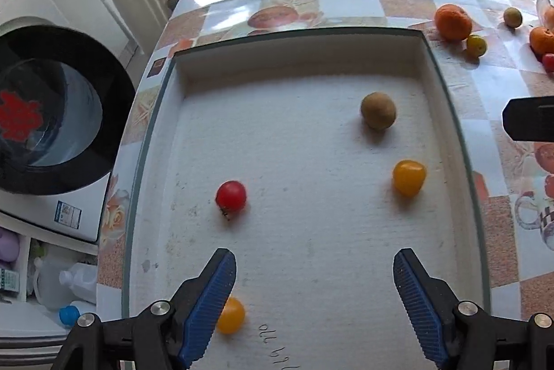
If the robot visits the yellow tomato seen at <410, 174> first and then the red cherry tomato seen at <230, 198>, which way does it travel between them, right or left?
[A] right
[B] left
B
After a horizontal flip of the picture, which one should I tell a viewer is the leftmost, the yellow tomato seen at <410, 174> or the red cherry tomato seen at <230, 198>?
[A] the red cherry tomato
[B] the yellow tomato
B
